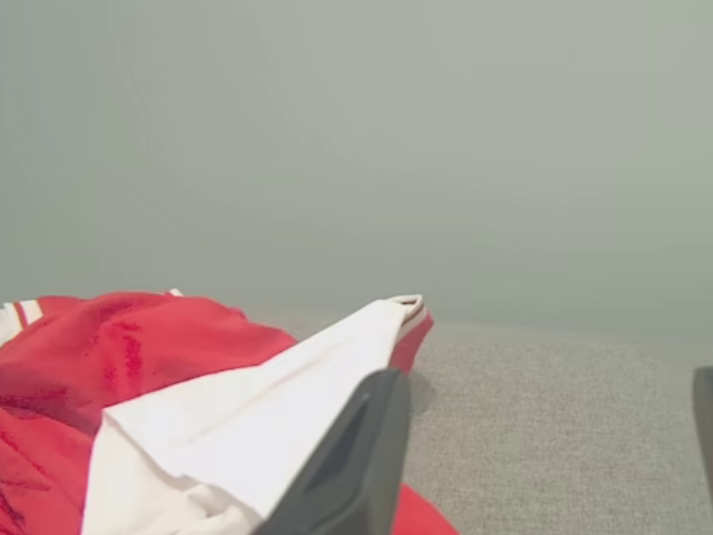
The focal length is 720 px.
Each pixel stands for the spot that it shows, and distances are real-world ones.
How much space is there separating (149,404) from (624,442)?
0.193 m

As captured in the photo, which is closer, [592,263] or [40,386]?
[40,386]

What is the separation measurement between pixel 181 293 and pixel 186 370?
0.514 meters

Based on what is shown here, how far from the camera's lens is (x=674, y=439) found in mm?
301

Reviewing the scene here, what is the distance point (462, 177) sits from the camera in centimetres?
68.9

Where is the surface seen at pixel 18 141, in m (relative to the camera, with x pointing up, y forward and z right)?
(0.115, 0.796, -0.307)

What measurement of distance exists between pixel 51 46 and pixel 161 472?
59.1 centimetres

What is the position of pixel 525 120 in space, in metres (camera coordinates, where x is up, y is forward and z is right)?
(0.135, 0.654, 0.152)

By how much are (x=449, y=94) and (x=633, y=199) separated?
0.195 m

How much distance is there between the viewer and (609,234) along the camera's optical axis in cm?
66.6

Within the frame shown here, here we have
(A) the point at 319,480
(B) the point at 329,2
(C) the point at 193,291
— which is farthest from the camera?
(C) the point at 193,291

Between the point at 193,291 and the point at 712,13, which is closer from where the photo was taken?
the point at 712,13

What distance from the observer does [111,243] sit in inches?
31.96

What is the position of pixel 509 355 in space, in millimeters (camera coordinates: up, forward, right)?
(-49, 390, 82)

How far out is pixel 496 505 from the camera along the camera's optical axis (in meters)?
0.269

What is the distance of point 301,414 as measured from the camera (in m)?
0.267

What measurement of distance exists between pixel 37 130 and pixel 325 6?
305mm

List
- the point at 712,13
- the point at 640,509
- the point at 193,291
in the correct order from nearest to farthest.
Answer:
the point at 640,509, the point at 712,13, the point at 193,291

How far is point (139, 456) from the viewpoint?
0.269 m

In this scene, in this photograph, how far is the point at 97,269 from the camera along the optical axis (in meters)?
0.827

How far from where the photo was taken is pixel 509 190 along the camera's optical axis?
0.680 m

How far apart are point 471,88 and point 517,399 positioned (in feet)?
1.279

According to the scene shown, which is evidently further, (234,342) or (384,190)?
(384,190)
